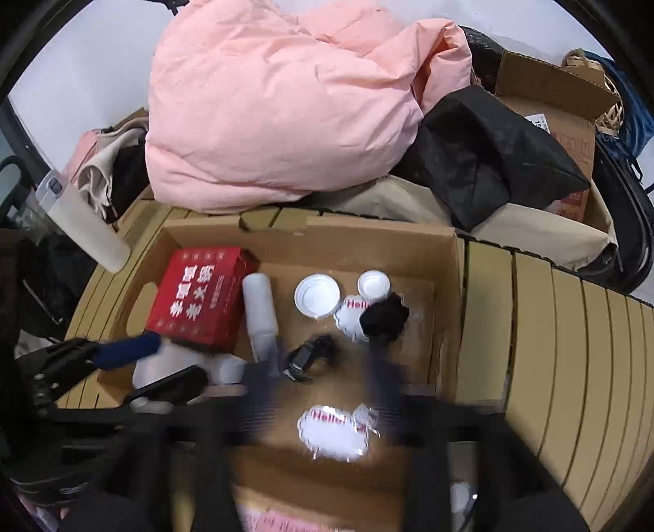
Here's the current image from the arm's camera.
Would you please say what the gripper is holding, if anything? Nothing that can be clearly seen
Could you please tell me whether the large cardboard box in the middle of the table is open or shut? The large cardboard box is open.
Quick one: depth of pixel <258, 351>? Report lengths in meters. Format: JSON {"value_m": 0.209}
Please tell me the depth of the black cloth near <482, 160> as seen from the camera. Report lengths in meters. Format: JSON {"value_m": 0.214}
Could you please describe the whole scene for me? An open cardboard box sits on a slatted yellowish wooden surface, with a red patterned box, white round items and small plastic packets inside it. Behind it are a big pink puffy bundle, a black bag-like item and another cardboard box. Dark parts of the gripper show in the foreground.
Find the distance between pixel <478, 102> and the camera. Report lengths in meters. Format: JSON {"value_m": 0.172}
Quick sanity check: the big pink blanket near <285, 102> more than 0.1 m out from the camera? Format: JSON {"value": true}
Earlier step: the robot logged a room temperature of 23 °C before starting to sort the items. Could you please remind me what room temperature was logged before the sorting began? The logged room temperature was 23 °C.
